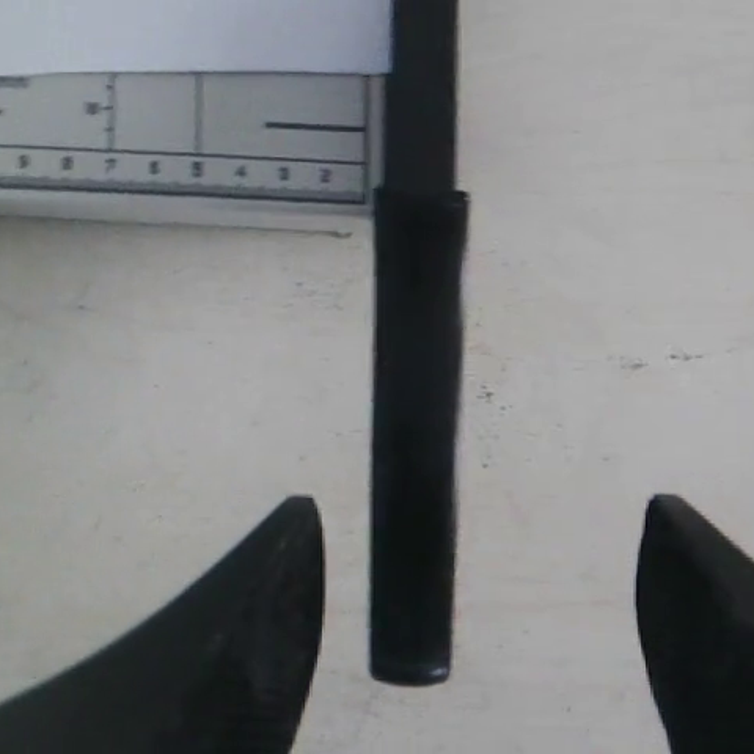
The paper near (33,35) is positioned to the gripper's left.
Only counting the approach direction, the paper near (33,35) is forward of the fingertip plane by 0.099 meters.
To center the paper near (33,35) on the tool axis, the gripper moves 0.106 meters left and 0.076 meters up.
